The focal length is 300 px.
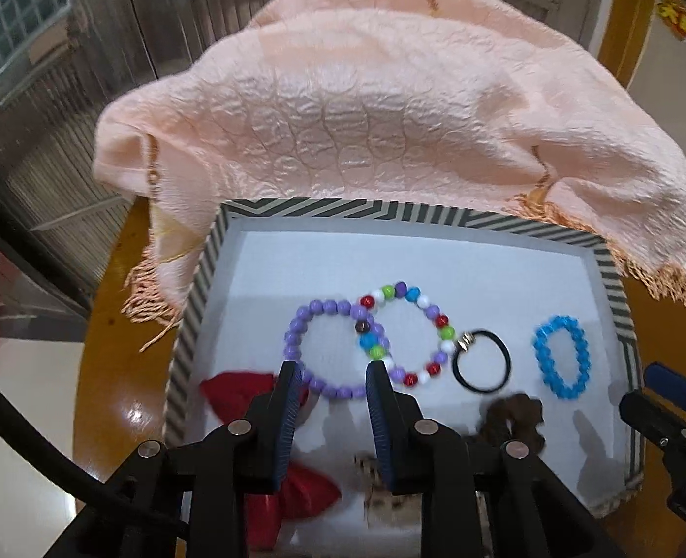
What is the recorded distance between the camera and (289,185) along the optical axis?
0.250 m

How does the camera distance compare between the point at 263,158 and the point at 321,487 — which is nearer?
the point at 321,487

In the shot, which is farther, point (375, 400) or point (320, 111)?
point (320, 111)

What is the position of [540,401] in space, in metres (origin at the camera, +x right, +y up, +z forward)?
(0.132, -0.080, 0.158)

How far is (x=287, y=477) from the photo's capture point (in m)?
0.133

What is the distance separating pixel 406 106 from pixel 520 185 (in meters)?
0.153

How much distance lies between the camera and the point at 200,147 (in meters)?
0.217

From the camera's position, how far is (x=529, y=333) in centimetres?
19.6

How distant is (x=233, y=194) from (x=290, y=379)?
0.178m

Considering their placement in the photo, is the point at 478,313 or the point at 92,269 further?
the point at 92,269

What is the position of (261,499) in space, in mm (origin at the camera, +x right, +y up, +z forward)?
(-43, -118, 126)

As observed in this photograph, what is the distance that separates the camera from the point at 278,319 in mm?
201

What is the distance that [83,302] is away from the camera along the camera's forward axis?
3.268 ft

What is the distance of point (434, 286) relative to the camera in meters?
0.213

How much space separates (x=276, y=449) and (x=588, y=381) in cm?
24.4

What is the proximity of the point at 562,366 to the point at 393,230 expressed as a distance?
17.3 centimetres

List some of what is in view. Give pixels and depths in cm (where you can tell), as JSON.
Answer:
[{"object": "black hair tie", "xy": [483, 361]}, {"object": "brown scrunchie", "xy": [514, 420], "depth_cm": 14.9}, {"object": "multicolour bead bracelet", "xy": [428, 307]}, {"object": "blue bead bracelet", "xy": [562, 356]}, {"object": "red bow", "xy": [300, 494], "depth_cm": 12.9}, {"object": "purple bead bracelet", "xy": [296, 336]}]

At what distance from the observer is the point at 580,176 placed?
0.760 ft
